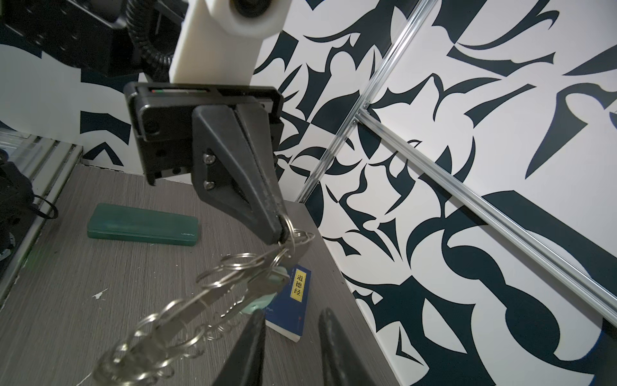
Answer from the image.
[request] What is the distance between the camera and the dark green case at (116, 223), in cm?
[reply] 43.7 cm
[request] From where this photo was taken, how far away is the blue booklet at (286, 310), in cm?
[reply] 49.6 cm
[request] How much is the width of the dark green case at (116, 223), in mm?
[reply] 71 mm
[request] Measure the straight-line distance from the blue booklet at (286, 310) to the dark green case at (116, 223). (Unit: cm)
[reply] 39.6 cm
